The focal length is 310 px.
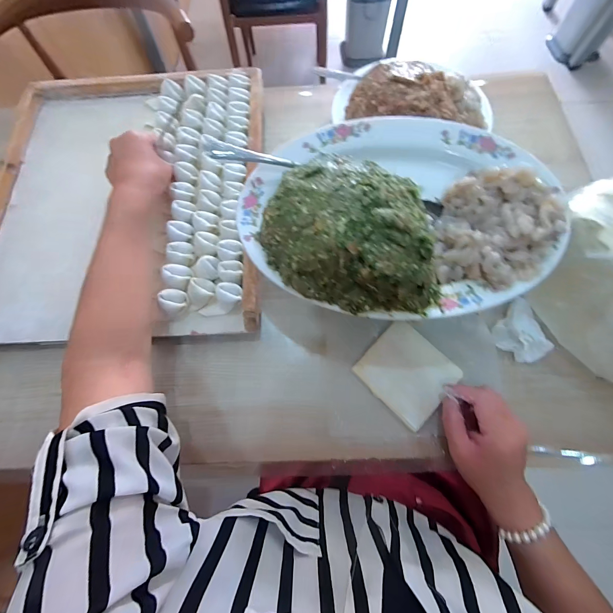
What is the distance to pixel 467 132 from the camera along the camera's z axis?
360 millimetres

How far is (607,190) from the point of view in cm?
32.1

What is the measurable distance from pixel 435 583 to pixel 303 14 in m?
1.750

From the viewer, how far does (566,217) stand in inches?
12.50

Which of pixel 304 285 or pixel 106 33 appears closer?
pixel 304 285

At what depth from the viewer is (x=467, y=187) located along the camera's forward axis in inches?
13.34

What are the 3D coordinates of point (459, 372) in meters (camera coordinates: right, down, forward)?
(0.185, 0.080, 0.373)

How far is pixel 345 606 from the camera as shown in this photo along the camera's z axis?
212 mm

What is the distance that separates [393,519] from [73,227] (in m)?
0.584

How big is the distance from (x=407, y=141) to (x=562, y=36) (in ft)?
6.723

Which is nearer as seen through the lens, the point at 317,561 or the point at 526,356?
the point at 317,561

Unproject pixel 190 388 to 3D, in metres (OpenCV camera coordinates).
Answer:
(-0.144, 0.103, 0.384)

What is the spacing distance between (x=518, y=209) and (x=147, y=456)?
0.397 metres

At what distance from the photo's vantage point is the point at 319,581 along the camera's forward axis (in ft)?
0.767

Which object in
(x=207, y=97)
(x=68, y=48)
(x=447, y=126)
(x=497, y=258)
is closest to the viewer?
(x=497, y=258)

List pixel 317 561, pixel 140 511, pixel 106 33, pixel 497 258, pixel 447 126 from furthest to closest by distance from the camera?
pixel 106 33
pixel 447 126
pixel 497 258
pixel 317 561
pixel 140 511

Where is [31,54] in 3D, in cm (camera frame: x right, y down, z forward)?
(-69.6, -63.6, 77.8)

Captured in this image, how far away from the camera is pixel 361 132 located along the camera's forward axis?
372 millimetres

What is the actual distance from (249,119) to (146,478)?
47.6cm

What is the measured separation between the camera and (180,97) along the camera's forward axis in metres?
0.502

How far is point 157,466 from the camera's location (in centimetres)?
23.2

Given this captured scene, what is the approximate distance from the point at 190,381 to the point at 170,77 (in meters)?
0.486

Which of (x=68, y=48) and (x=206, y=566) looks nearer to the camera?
(x=206, y=566)
